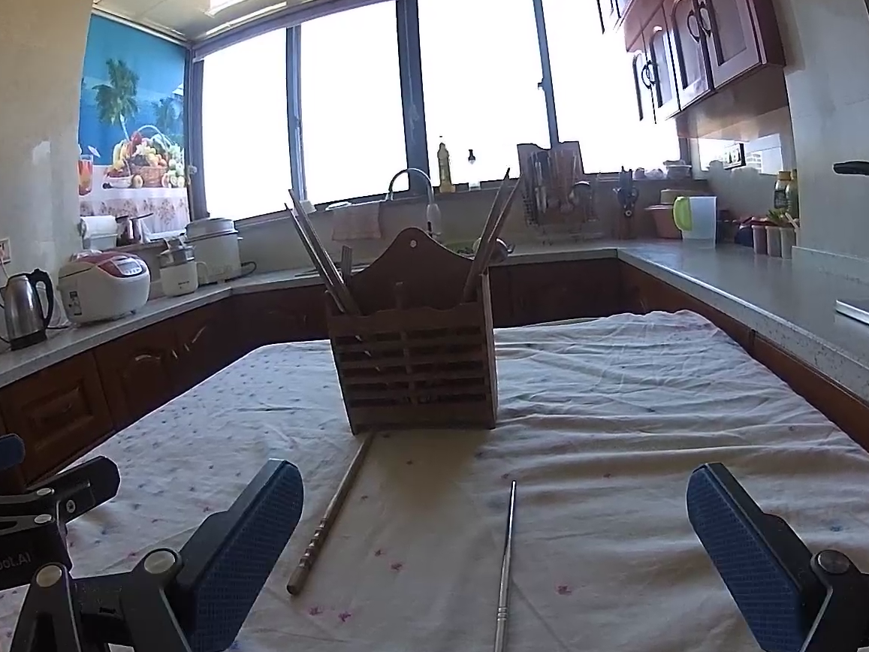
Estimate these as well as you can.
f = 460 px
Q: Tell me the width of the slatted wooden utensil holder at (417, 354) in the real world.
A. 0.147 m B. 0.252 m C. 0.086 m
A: A
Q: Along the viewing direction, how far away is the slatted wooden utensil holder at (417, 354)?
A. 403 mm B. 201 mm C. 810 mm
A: A
